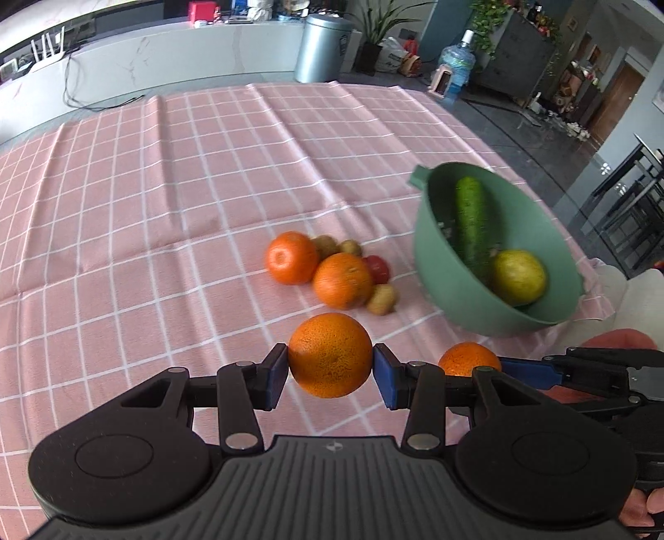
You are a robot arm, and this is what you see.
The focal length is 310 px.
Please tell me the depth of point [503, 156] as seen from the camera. 157.0 centimeters
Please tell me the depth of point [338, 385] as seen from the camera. 13.4 centimeters
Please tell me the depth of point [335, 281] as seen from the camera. 23.5 centimeters
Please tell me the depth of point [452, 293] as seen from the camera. 23.4 centimeters
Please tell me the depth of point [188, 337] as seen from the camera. 21.5 centimeters
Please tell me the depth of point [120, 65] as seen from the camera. 95.3 centimeters
